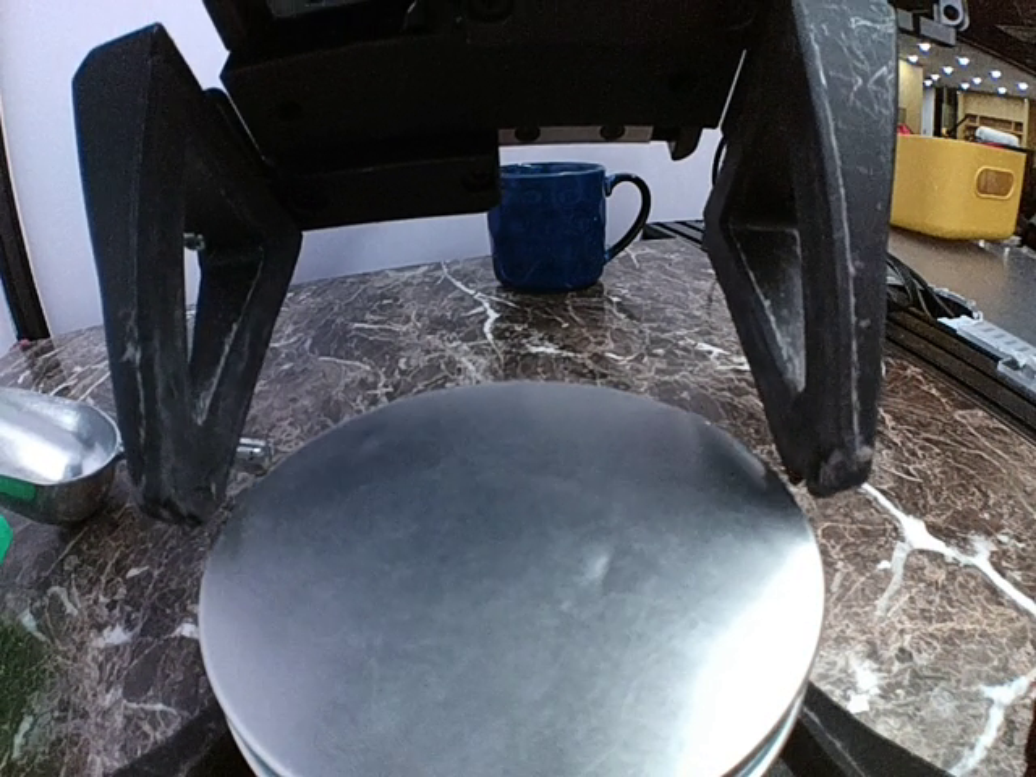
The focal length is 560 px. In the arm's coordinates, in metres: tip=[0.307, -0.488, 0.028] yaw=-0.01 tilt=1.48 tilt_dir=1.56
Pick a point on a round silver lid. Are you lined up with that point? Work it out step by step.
Round silver lid: pixel (502, 578)
Going straight down, the gripper lands at: (518, 684)
Gap right in the picture ≈ 0.000 m
Gap up in the picture ≈ -0.010 m, ignoring height (the point only appears above the landing spot because of the viewpoint)
Picture right, in the arm's axes = (cos(yaw), sin(yaw)) = (cos(-0.01), sin(-0.01)) = (1.000, -0.010)
Picture up, in the arm's axes = (-sin(yaw), cos(yaw)) = (0.010, 1.000)
Move = gap right × picture right + gap up × picture up = 0.000 × (1.000, -0.010) + (-0.010) × (0.010, 1.000) = (0.000, -0.010) m
Target = tip + move = (0.307, -0.488) + (0.000, -0.010) = (0.307, -0.498) m
Distance to move = √(0.000² + (-0.010)²) = 0.010 m
Lined up (within 0.02 m)? 0.010 < 0.02, so yes
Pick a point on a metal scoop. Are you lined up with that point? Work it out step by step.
Metal scoop: pixel (59, 444)
Going straight down, the gripper lands at: (518, 684)
Gap right in the picture ≈ -0.196 m
Gap up in the picture ≈ 0.095 m
Picture right, in the arm's axes = (cos(yaw), sin(yaw)) = (cos(-0.01), sin(-0.01)) = (1.000, -0.010)
Picture up, in the arm's axes = (-sin(yaw), cos(yaw)) = (0.010, 1.000)
Move = gap right × picture right + gap up × picture up = -0.196 × (1.000, -0.010) + 0.095 × (0.010, 1.000) = (-0.195, 0.097) m
Target = tip + move = (0.307, -0.488) + (-0.195, 0.097) = (0.112, -0.391) m
Distance to move = √((-0.195)² + 0.097²) = 0.218 m
Lined up (within 0.02 m)? 0.218 ≥ 0.02, so no
